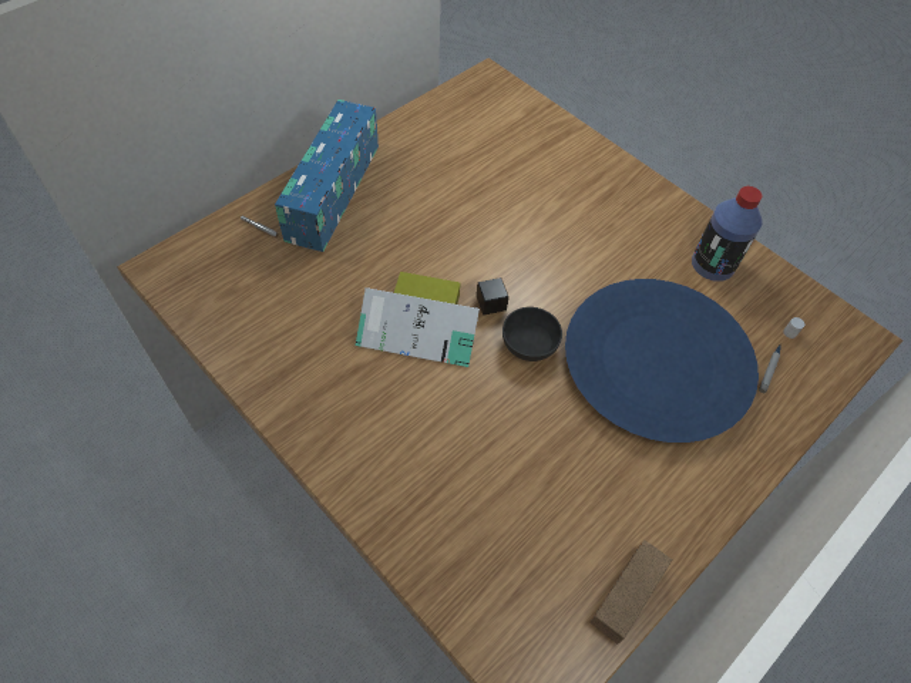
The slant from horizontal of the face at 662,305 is 16 deg.
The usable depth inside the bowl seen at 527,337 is 1.0 inches.
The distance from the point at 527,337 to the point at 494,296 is 2.8 inches.
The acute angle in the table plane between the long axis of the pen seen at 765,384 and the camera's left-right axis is 60 deg.
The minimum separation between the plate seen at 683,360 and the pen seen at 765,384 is 0.5 inches.
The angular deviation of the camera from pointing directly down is 33 deg.
